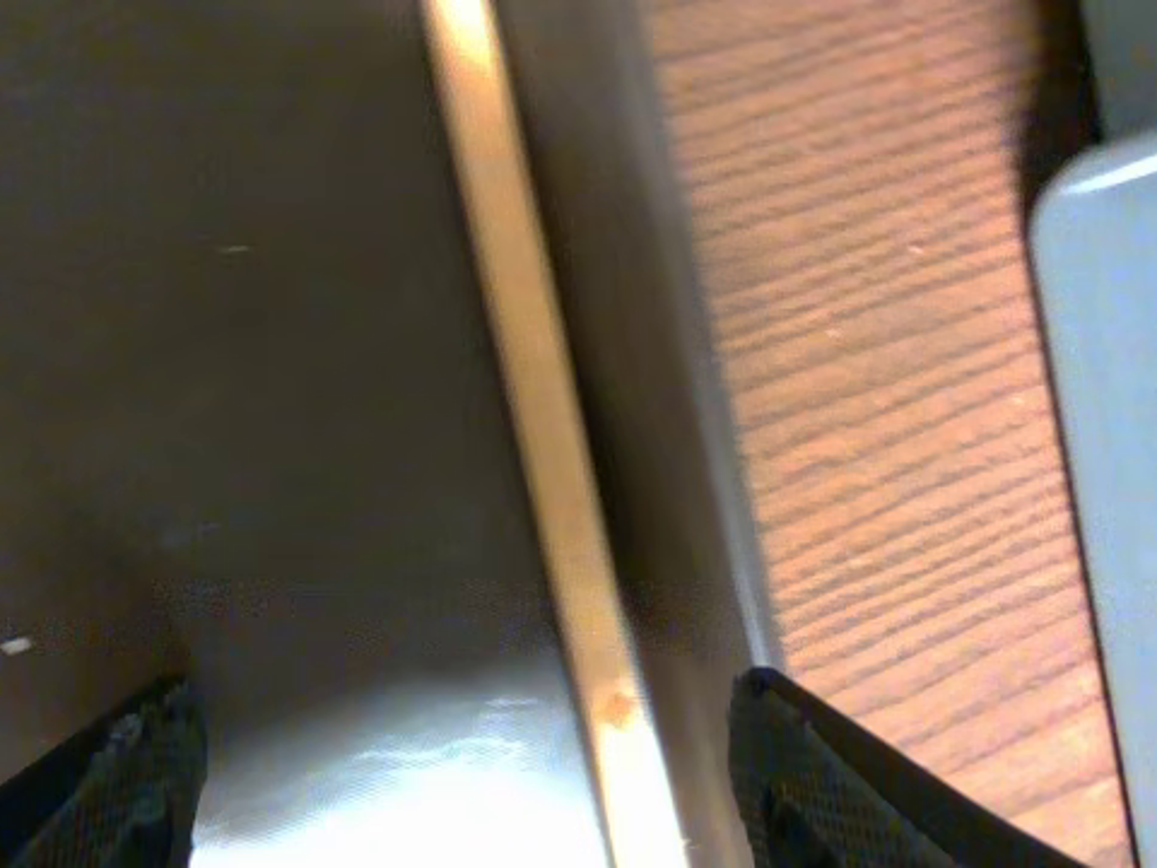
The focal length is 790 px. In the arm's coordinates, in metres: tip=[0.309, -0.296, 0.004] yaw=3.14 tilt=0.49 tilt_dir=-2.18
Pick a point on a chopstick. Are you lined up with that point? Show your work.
Chopstick: at (531, 411)
Going straight down, the gripper lands at: (434, 678)
Error right in the image ≈ 0.013 m
Error up in the image ≈ 0.037 m
Image right, in the arm's axes = (cos(yaw), sin(yaw)) = (cos(3.14), sin(3.14)) = (-1.000, 0.002)
Image up, in the arm's axes = (-sin(yaw), cos(yaw)) = (-0.002, -1.000)
Move = error right × image right + error up × image up = 0.013 × (-1.000, 0.002) + 0.037 × (-0.002, -1.000) = (-0.013, -0.037) m
New position = tip + move = (0.309, -0.296) + (-0.013, -0.037) = (0.296, -0.333) m
Length of the move = √((-0.013)² + (-0.037)²) = 0.039 m
Lined up (within 0.02 m)? 0.039 ≥ 0.02, so no
